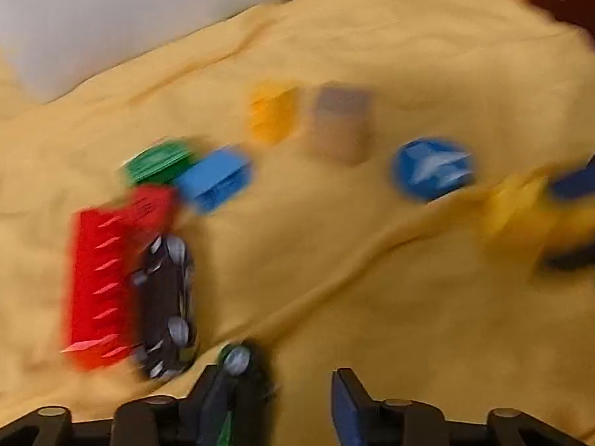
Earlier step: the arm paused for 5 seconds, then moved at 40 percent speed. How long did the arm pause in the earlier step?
The arm paused for 5 seconds.
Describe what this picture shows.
A slightly blurry view from a black gripper shows colourful toy bricks, a dark toy car, a blue disc and other small items scattered on a yellow cloth.
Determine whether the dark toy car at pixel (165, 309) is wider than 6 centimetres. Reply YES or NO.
NO
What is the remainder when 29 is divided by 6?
The remainder is 5, because 6 times 4 is 24.
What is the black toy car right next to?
The black toy car is next to the long red brick.
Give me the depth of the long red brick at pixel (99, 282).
Around 19.6 centimetres
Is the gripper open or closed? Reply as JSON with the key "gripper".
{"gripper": "open"}
